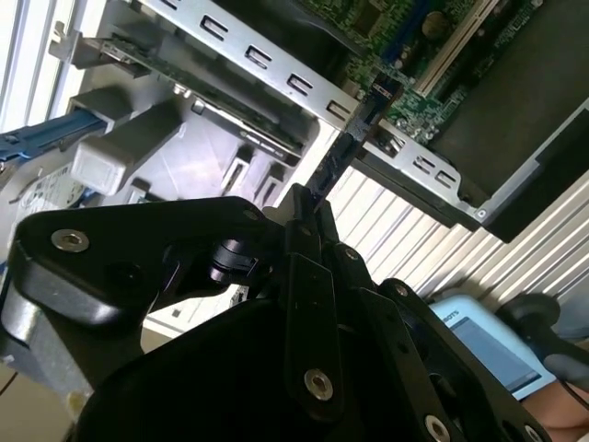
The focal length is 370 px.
Estimate the camera's range to the spot at pixel (x=577, y=145). (Unit: centimetres)
18 centimeters

How far from the spot at pixel (x=386, y=52) is the spot at pixel (x=475, y=196)? (Unit: centimetres)
16 centimeters

Depth of the ram at (x=338, y=158) from the viewer? (Unit: centimetres)
14 centimeters

How much extra distance from the camera does the spot at pixel (x=537, y=377) have compared with the spot at pixel (x=414, y=26)? (Unit: centimetres)
18 centimeters

